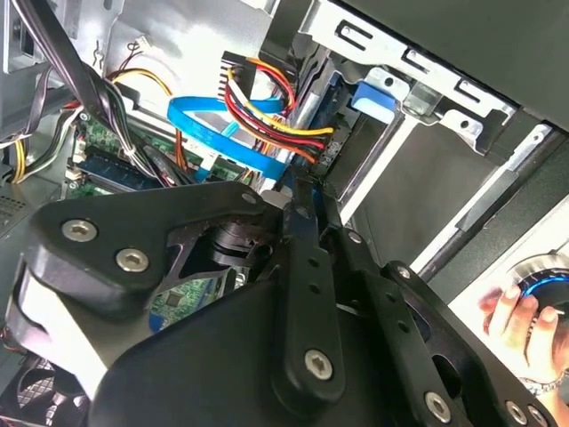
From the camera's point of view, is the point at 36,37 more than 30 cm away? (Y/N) N
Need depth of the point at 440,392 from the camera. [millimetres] 69 mm
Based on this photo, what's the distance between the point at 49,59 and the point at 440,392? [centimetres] 20.1 cm
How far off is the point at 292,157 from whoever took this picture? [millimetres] 161 mm
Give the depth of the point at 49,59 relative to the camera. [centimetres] 16.4 cm
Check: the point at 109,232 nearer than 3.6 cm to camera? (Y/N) N
